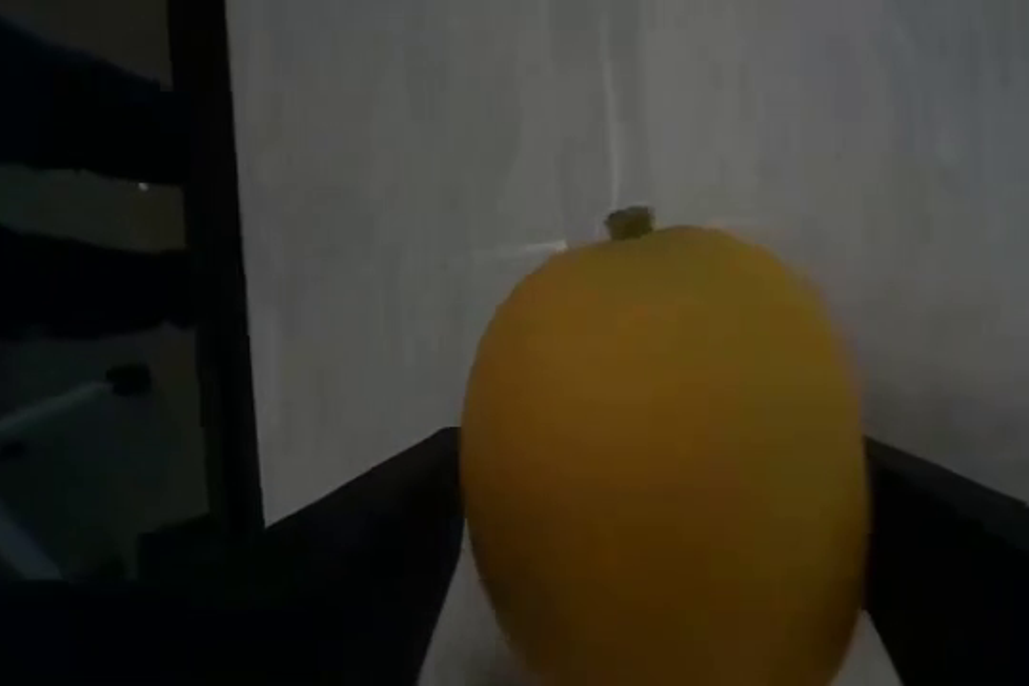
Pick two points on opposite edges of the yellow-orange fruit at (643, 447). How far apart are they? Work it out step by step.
Real size ≈ 5.1 cm
Edge pixels: (462, 447), (864, 447)
Size in the image = 864 - 462 = 402 px
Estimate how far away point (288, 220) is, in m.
0.136
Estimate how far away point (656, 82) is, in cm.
11.7
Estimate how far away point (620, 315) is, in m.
0.069
